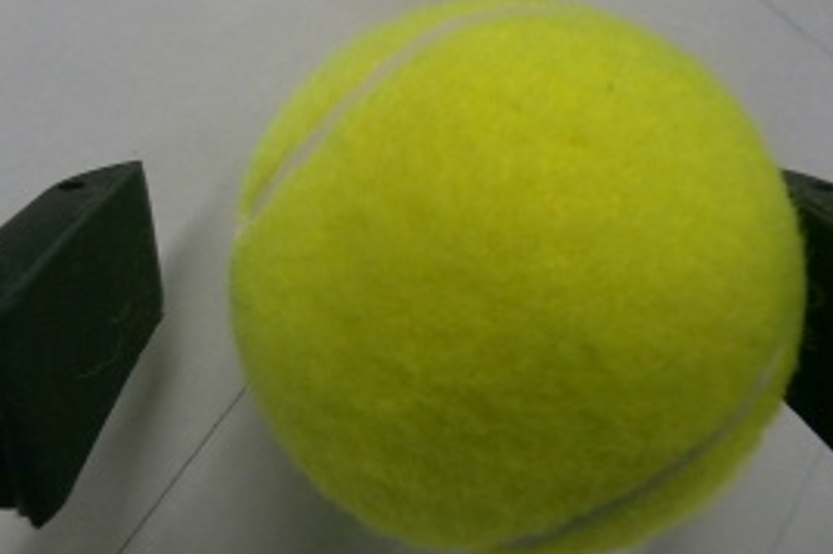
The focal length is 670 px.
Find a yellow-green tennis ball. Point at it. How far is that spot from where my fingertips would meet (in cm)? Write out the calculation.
Where the fingertips would meet: at (422, 228), depth ≈ 10.8 cm
Yellow-green tennis ball: at (518, 280), depth ≈ 5.4 cm
Ahead = object depth - fingertip depth = 5.4 - 10.8 = -5.4 cm
Right of the fingertips ≈ 0.5 cm
Down from the fingertips ≈ 0.6 cm
Straight-line distance = sqrt(ahead^2 + right^2 + down^2) = sqrt((-5.4)^2 + 0.5^2 + 0.6^2) = 5.5 cm
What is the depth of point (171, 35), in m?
0.119
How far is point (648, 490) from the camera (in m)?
0.060
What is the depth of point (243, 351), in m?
0.067
